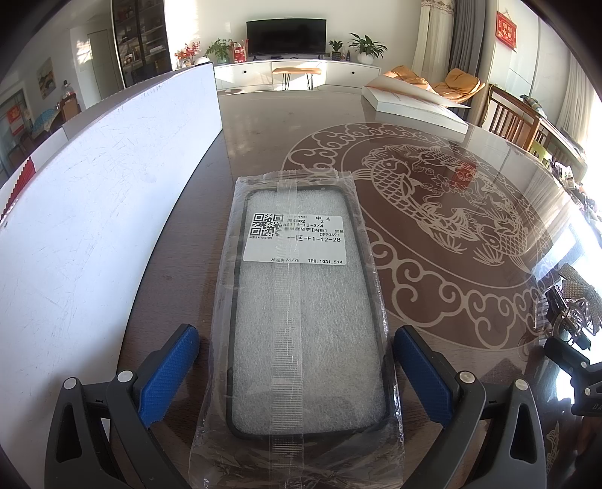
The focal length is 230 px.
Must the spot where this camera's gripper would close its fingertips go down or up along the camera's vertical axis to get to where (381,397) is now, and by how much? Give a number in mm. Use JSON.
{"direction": "down", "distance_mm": 23}

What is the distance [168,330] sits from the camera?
4.60 inches

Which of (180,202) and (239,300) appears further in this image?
(180,202)

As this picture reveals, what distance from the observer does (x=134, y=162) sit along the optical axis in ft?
0.373

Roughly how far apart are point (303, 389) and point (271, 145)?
0.787 feet

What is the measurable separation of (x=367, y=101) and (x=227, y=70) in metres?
2.602

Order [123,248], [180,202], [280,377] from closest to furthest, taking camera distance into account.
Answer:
1. [280,377]
2. [123,248]
3. [180,202]

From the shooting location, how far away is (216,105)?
236mm

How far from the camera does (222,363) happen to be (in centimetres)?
9.6

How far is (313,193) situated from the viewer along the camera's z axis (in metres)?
0.162

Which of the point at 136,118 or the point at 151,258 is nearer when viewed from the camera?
the point at 136,118

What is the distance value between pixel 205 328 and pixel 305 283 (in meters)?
0.062

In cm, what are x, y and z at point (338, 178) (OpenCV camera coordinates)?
(3.7, -7.0, 18.5)

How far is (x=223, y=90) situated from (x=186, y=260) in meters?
2.942

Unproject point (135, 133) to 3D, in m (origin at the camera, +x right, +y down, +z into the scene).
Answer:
(-0.103, -0.083, 0.106)

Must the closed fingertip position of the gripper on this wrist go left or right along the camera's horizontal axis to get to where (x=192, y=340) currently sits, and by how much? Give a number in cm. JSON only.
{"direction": "left", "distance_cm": 5.0}

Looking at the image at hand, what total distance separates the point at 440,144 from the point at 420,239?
0.236m

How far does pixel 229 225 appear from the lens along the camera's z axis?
152 millimetres

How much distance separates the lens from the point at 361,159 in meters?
0.218

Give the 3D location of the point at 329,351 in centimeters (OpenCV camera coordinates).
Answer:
(1.5, 4.1, 9.8)

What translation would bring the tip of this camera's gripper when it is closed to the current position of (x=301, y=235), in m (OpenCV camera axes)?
(0.004, -0.050, 0.008)

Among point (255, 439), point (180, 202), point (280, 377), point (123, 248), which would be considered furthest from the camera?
point (180, 202)

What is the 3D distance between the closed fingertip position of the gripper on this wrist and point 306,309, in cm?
2.3

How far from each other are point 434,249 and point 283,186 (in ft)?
0.406

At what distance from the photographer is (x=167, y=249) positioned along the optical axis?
0.151 m

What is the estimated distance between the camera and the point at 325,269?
0.124 metres
